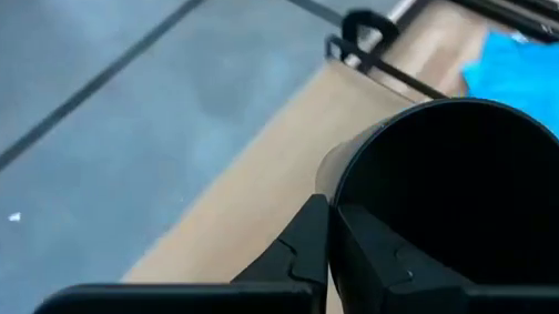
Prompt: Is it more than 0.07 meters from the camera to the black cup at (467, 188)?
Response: yes

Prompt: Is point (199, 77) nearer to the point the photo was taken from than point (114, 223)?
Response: no

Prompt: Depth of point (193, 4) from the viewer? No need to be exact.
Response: approximately 1.81 meters

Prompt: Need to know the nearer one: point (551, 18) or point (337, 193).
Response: point (337, 193)

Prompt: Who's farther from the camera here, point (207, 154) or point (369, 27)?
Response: point (207, 154)

